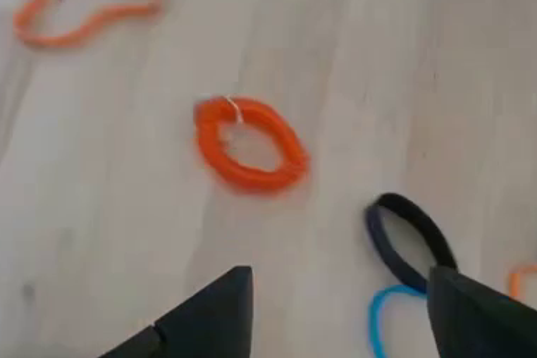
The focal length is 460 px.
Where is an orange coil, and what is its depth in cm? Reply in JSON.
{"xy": [223, 110], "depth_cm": 22.2}
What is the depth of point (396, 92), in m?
0.25
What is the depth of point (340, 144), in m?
0.24
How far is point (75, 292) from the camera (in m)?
0.20
